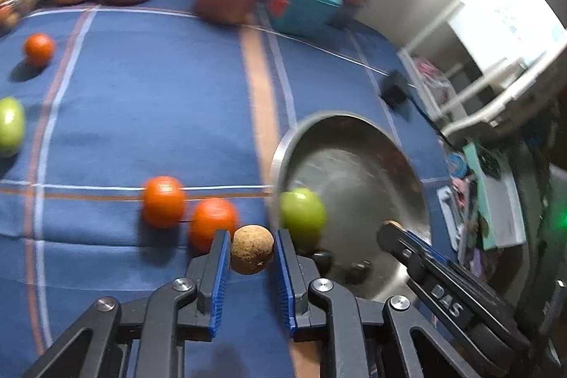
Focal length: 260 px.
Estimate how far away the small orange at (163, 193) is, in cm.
17.7
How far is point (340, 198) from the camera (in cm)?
25.9
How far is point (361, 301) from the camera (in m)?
0.074
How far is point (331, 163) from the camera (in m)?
0.271
